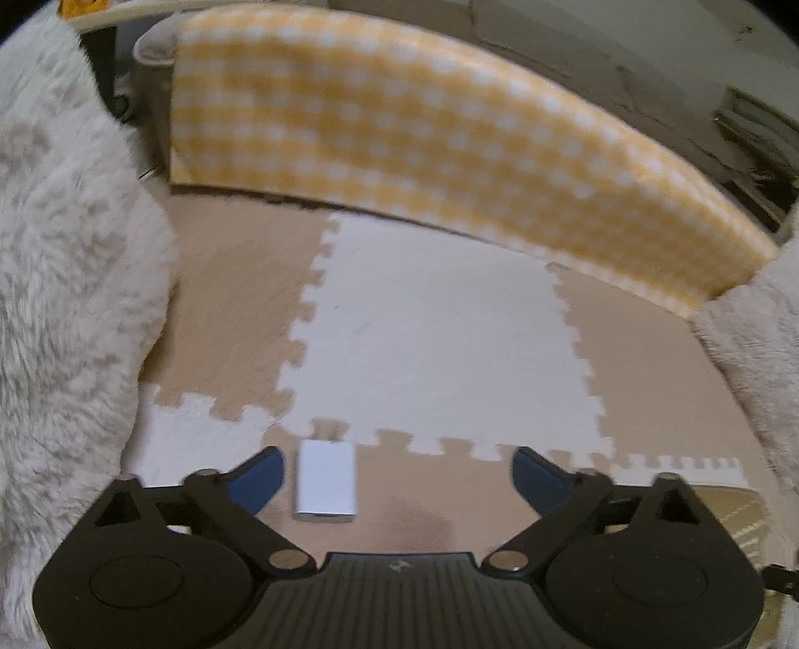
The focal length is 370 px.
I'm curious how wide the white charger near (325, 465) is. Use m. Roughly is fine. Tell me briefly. My estimate is 0.04 m.
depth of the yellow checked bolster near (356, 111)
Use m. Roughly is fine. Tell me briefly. Maybe 0.32 m.
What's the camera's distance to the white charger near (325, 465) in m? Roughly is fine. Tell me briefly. Close to 0.22 m.
